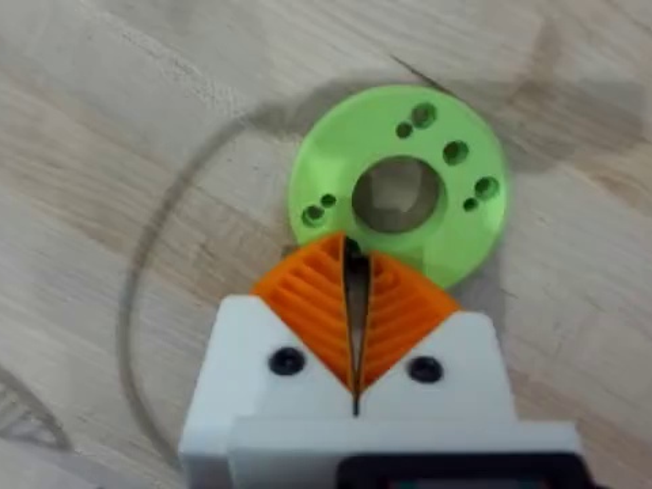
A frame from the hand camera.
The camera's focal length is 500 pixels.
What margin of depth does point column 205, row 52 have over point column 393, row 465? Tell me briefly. About 11.3 cm further away.
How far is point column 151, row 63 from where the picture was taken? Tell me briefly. Depth: 21.1 cm.
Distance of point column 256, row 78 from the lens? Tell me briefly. I'd say 21.0 cm.
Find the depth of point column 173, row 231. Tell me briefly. About 22.5 cm from the camera.
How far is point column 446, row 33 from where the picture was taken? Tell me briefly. Around 20.4 cm.
